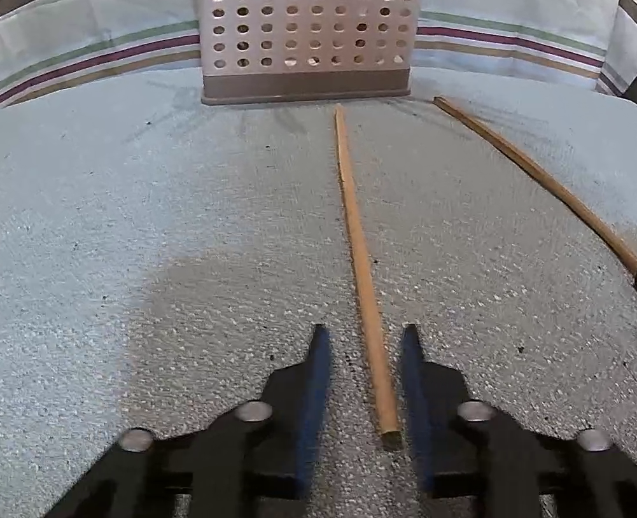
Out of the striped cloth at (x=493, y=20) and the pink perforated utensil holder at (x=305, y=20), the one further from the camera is the striped cloth.
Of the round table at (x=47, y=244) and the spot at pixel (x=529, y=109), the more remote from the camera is the spot at pixel (x=529, y=109).
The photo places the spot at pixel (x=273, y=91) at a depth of 30 centimetres.
